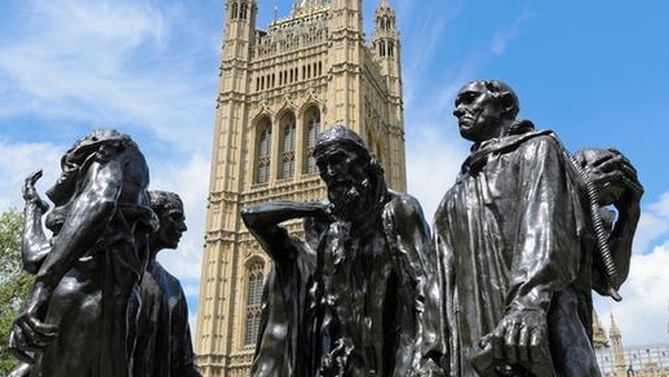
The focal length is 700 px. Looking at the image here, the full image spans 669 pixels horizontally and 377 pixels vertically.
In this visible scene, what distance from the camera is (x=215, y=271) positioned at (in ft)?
135

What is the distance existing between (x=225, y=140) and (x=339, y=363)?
42.1 m

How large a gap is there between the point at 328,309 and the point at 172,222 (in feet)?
4.09

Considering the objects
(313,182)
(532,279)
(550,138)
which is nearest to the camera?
(532,279)

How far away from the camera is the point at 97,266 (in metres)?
2.80

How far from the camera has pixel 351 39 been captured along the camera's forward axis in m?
43.7

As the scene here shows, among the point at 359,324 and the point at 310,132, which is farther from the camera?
the point at 310,132

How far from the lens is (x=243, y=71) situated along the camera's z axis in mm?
46247

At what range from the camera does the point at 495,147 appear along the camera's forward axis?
232cm

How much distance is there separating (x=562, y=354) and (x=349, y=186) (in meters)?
1.30

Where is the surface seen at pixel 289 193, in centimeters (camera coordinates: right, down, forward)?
(-265, 27, 4171)

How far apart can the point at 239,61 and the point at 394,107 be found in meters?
11.2

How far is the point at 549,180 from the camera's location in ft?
6.93

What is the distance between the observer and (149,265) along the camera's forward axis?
11.8ft

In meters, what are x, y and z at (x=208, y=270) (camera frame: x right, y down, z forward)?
(-7.39, 4.81, 41.23)

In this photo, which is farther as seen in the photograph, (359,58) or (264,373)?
(359,58)

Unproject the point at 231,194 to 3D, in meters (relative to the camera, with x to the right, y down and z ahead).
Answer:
(-6.29, 0.35, 43.05)

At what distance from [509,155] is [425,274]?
657 millimetres

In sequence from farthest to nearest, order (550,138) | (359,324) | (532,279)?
(359,324) → (550,138) → (532,279)

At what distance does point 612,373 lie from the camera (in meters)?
41.8

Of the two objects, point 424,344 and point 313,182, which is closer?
point 424,344

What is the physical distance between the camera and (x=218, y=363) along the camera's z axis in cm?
3844

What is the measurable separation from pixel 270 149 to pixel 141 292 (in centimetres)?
4130
